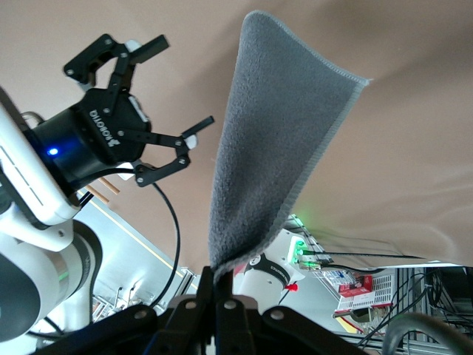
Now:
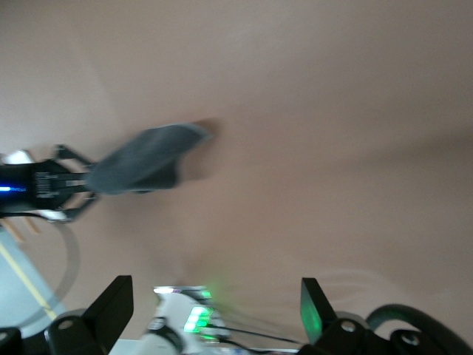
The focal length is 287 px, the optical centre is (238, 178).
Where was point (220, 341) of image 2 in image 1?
[322, 266]
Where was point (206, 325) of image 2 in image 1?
[304, 253]
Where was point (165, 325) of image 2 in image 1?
[265, 258]
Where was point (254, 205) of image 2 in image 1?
hidden
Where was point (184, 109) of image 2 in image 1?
[227, 1]
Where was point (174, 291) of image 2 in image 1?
hidden
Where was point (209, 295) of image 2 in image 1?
[301, 222]
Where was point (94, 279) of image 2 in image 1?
[181, 225]
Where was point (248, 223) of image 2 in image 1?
[338, 132]
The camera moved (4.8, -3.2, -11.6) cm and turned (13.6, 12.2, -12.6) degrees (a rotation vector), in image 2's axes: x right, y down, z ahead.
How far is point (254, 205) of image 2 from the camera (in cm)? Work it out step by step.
In image 1: hidden, so can't triangulate
Depth by eye: about 67.8 cm
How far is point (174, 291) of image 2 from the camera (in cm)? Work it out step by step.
In image 1: hidden, so can't triangulate
Depth by eye: about 92.6 cm
